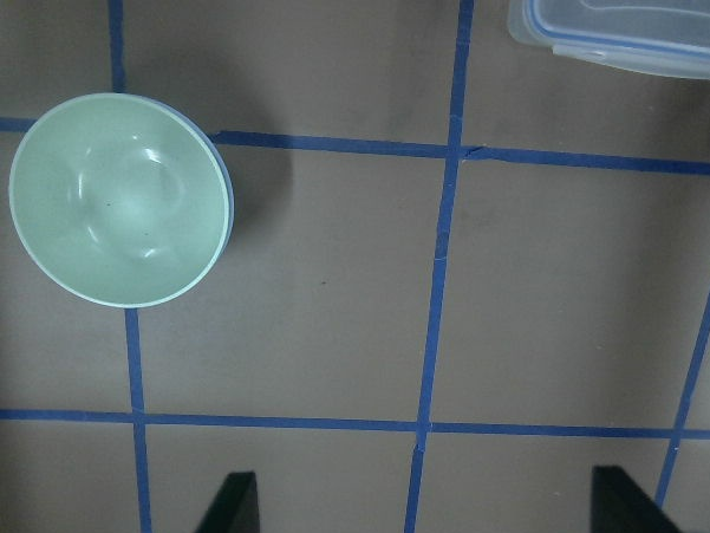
[request] Sideways and up-down adjustment to point the claw at the green bowl located at (122, 195)? Roughly is fine. Answer in a sentence.
[reply] Lining the jaws up with the green bowl located at (122, 195) requires a translation of 0.20 metres to the left and 0.09 metres up.
[request] Along the gripper's forward direction, how far do the fingertips have left to the green bowl located at (122, 195)? Roughly is fine. Answer in a sentence.
[reply] Along where the gripper points, the separation between its tips and the green bowl located at (122, 195) is 0.26 metres.
